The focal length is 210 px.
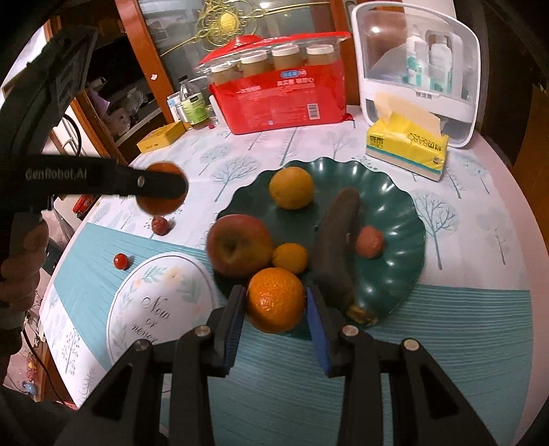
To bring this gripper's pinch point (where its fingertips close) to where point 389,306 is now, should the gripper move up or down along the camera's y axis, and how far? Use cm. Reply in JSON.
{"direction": "down", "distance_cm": 2.3}

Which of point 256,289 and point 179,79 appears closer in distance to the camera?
point 256,289

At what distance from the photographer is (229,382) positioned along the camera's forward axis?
16.3 cm

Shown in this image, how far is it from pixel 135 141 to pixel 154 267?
1495mm

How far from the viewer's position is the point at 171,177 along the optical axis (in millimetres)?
129

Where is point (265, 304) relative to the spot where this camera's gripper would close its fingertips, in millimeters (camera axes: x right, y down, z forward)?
(-6, -1, -24)

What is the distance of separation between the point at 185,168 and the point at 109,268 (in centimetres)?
27.5

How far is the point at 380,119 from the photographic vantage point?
0.29 m

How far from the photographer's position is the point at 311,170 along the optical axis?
0.29 metres

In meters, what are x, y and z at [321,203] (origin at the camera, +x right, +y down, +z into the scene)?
(0.059, -0.042, 0.263)

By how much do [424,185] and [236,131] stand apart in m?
0.43

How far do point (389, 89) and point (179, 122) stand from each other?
0.65 meters

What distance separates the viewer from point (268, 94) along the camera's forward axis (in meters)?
0.37

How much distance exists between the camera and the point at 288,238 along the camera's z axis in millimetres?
243

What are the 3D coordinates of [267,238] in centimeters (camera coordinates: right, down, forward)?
(-0.7, 0.2, 19.8)

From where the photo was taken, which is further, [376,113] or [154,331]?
[376,113]

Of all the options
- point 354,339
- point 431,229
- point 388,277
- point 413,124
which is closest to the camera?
point 354,339

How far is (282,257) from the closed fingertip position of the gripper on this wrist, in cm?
6.8

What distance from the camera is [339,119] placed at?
16.07 inches

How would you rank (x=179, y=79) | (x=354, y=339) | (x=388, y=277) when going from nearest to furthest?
1. (x=354, y=339)
2. (x=388, y=277)
3. (x=179, y=79)

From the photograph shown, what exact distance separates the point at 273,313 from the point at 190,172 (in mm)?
407

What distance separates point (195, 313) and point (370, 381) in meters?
0.21

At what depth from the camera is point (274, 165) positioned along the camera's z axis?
0.35 meters

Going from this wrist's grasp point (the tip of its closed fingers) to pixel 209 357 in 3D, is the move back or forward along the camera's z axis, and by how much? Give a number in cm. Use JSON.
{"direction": "back", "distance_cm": 6.3}

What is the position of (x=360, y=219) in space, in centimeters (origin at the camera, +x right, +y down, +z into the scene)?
(10.1, -2.0, 23.3)

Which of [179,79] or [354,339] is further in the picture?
[179,79]

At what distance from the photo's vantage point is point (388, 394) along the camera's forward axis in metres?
0.12
